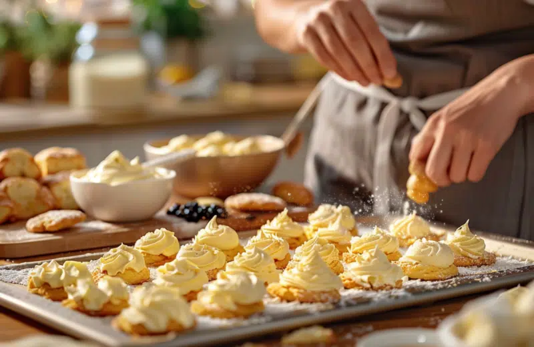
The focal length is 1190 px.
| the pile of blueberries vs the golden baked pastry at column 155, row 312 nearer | golden baked pastry |
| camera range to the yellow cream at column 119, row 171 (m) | 1.43 |
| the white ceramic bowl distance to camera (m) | 1.41 |
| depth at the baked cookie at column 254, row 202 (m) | 1.48 |
